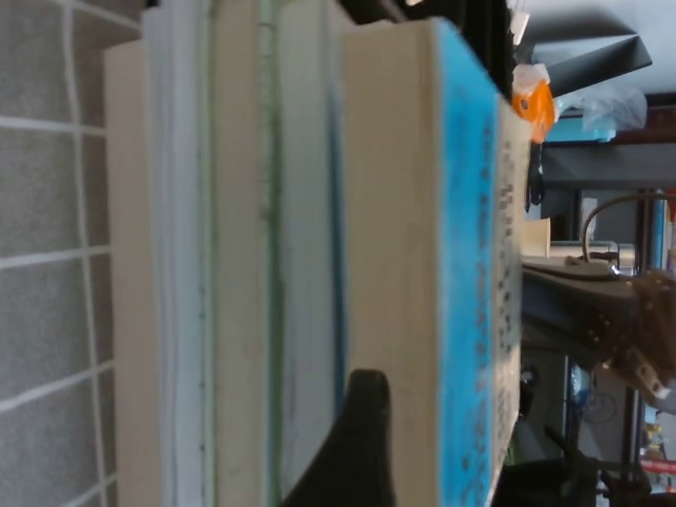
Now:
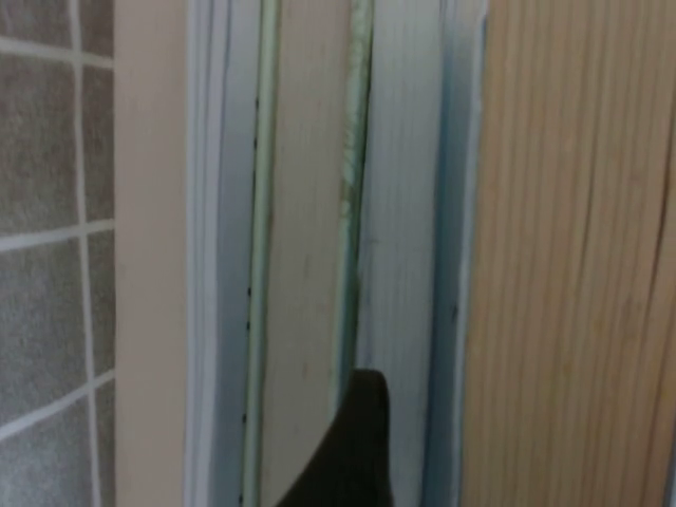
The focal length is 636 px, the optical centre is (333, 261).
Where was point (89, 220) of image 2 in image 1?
[90, 245]
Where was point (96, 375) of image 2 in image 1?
[98, 363]
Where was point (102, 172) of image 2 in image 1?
[99, 210]
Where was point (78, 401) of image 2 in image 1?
[84, 381]
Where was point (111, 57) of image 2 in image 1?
[103, 127]
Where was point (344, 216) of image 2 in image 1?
[267, 230]
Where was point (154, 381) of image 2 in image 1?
[142, 367]
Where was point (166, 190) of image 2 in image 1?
[145, 221]
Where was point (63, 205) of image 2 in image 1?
[69, 234]
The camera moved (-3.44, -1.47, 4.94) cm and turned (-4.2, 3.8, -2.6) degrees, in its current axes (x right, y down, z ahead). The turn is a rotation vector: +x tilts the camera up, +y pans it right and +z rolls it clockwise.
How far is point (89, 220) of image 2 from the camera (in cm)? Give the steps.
In image 1: (90, 245)
Lens distortion: small
With the camera's turn undone = (90, 245) rotated by (4.2, -3.8, 2.6) degrees = (41, 185)
Shift in x = 41 - 89 = -48 px
Pixels from centre = 41 - 333 = -292 px
Depth = (focal length * move right - pixels from centre * move ahead) / shift = (636 * (-3.44) - (-292) * 4.94) / (-48) = (-2187.84 - (-1442.48)) / (-48) = -745.36 / (-48) = 15.5 cm
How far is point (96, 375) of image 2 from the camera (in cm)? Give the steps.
In image 1: (98, 363)
Lens distortion: small
With the camera's turn undone = (98, 363) rotated by (4.2, -3.8, 2.6) degrees = (48, 306)
Shift in y = 306 - 375 = -69 px
Pixels from centre = 306 - 261 = 45 px
Depth = (focal length * move down - pixels from centre * move ahead) / shift = (636 * (-1.47) - 45 * 4.94) / (-69) = (-934.92 - 222.3) / (-69) = -1157.22 / (-69) = 16.8 cm
